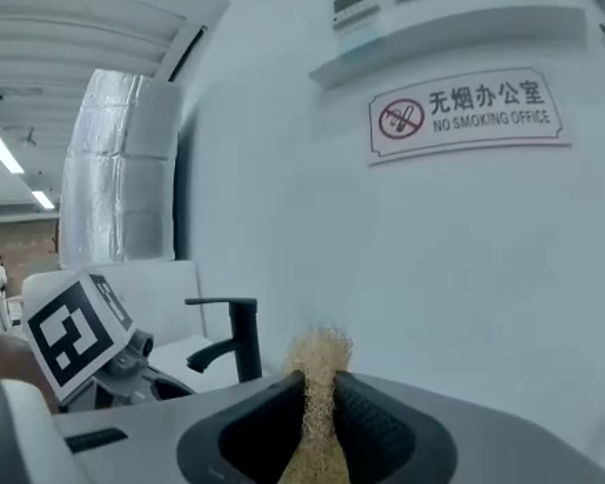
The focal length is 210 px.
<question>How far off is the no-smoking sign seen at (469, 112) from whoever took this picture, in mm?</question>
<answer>I'd say 194 mm.</answer>
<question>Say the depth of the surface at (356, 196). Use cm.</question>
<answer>29.5 cm from the camera.</answer>
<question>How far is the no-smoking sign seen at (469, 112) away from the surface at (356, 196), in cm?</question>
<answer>18.8 cm</answer>
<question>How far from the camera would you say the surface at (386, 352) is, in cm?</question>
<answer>Somewhere near 24.5 cm.</answer>
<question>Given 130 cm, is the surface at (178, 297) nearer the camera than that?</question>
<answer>yes</answer>
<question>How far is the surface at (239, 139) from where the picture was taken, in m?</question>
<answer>That's 0.507 m.</answer>
